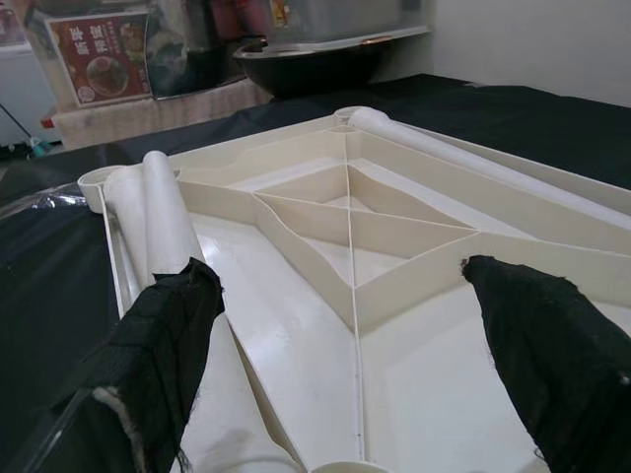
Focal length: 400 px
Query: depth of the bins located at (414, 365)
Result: It's roughly 20.8 cm from the lens.
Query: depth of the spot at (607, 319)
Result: It's roughly 6.7 cm from the lens.
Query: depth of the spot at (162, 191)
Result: It's roughly 32.3 cm from the lens.
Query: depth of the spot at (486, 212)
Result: It's roughly 33.3 cm from the lens.
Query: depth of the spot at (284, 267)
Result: It's roughly 29.2 cm from the lens.
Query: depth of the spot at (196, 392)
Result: It's roughly 8.8 cm from the lens.
